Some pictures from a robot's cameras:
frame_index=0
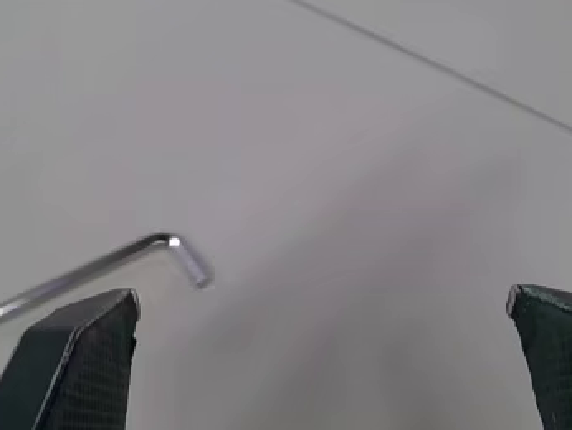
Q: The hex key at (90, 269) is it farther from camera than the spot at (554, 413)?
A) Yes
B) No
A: A) Yes
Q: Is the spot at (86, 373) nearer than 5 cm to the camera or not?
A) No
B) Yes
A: A) No
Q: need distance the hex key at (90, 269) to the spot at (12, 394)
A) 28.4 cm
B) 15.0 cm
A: B) 15.0 cm
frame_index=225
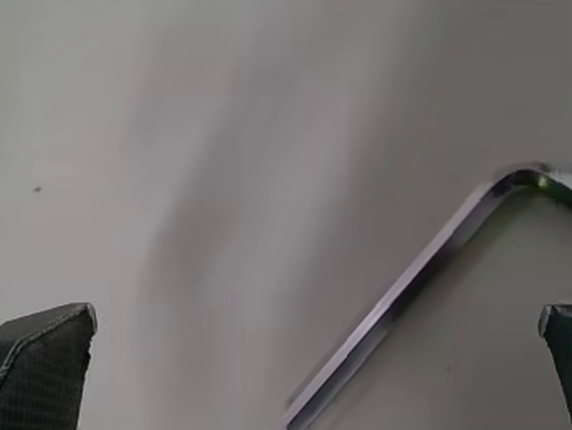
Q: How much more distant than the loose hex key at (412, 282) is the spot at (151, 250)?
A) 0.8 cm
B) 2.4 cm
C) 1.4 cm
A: B) 2.4 cm
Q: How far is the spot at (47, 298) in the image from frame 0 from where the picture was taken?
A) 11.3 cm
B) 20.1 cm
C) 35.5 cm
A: B) 20.1 cm
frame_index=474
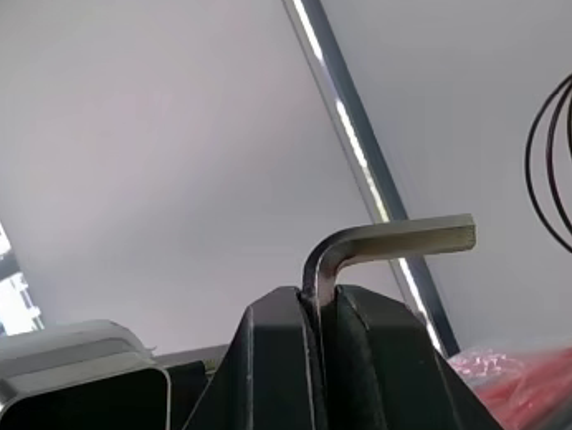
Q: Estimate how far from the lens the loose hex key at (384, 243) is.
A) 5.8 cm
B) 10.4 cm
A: B) 10.4 cm
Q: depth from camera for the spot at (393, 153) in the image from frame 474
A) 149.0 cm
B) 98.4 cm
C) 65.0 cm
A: B) 98.4 cm
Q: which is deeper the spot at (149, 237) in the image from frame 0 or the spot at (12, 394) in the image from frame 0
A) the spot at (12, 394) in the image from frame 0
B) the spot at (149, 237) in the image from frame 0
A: B) the spot at (149, 237) in the image from frame 0
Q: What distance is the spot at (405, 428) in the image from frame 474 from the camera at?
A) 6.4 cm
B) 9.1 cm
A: A) 6.4 cm
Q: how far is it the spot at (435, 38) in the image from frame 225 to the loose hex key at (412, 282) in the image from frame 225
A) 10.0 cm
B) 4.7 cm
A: B) 4.7 cm
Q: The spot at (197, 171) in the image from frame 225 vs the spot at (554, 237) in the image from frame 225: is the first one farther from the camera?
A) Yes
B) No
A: A) Yes
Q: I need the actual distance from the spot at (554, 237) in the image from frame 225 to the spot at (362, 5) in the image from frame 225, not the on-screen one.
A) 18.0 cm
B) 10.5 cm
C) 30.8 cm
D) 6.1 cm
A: D) 6.1 cm
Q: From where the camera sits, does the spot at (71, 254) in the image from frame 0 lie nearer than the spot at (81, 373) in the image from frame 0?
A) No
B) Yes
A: A) No
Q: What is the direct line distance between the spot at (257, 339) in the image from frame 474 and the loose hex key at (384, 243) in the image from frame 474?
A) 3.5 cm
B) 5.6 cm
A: A) 3.5 cm
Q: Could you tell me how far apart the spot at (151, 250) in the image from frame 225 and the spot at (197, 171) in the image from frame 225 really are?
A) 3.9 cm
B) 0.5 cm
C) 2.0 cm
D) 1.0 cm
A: C) 2.0 cm
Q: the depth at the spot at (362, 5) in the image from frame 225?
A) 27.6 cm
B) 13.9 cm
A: B) 13.9 cm
